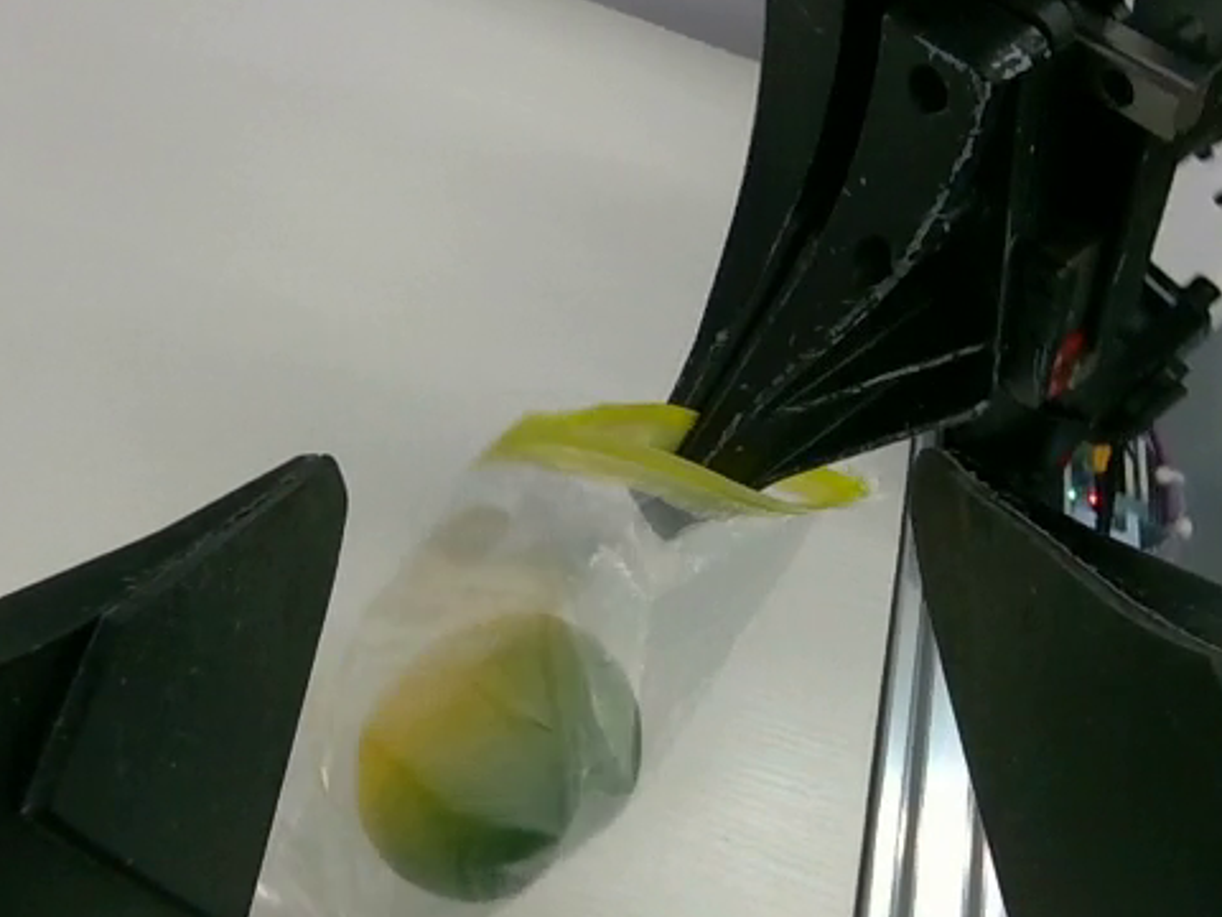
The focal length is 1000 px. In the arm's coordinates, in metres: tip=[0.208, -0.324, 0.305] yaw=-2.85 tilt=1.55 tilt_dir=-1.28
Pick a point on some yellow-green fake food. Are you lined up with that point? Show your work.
Yellow-green fake food: at (505, 742)
Where the gripper would land if lowered straight down: (469, 877)
Offset right in the picture ≈ -0.009 m (as if seen from straight overhead; perspective puts the point's pixel right of the landing spot)
Offset up in the picture ≈ -0.018 m (as if seen from straight overhead; perspective puts the point's pixel above the landing spot)
Picture right, in the arm's axes = (cos(yaw), sin(yaw)) = (cos(-2.85), sin(-2.85)) = (-0.958, -0.287)
Picture up, in the arm's axes = (-sin(yaw), cos(yaw)) = (0.287, -0.958)
Move = offset right * picture right + offset up * picture up = -0.009 * (-0.958, -0.287) + (-0.018) * (0.287, -0.958) = (0.003, 0.020) m
New position = tip + move = (0.208, -0.324) + (0.003, 0.020) = (0.211, -0.304) m
Length of the move = sqrt(0.003^2 + 0.020^2) = 0.02022 m
Lined up (within 0.02 m)? 0.02022 >= 0.02, so no
